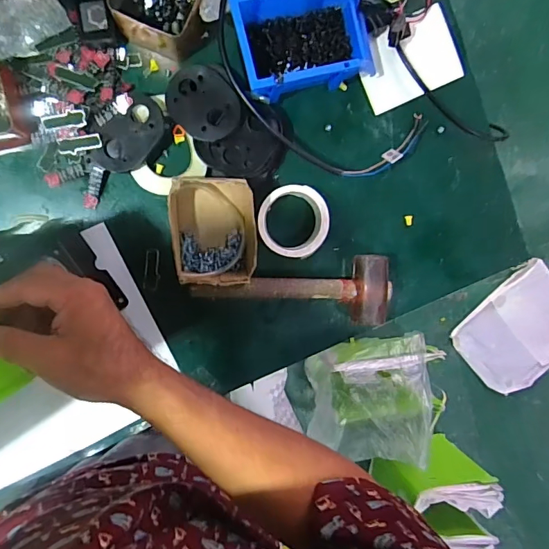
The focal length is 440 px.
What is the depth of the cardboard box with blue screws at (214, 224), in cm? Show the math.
Opposite edges: (212, 178), (212, 285)
Actual size across the view ~ 14.2 cm
Size in pixels = 285 - 178 = 107 px
Distance = focal length * actual size / size in pixels = 440 * 14.2 / 107 = 58.4 cm
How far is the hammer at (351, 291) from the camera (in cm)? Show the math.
Opposite edges: (190, 290), (391, 290)
Actual size across the view ~ 28.1 cm
Size in pixels = 391 - 190 = 201 px
Distance = focal length * actual size / size in pixels = 440 * 28.1 / 201 = 61.5 cm
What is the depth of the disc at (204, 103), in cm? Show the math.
Opposite edges: (165, 103), (241, 103)
Actual size across the view ~ 9.8 cm
Size in pixels = 241 - 165 = 76 px
Distance = focal length * actual size / size in pixels = 440 * 9.8 / 76 = 56.7 cm
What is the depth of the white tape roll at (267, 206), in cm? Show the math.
Opposite edges: (293, 184), (293, 258)
Actual size across the view ~ 10.3 cm
Size in pixels = 258 - 184 = 74 px
Distance = focal length * actual size / size in pixels = 440 * 10.3 / 74 = 61.2 cm
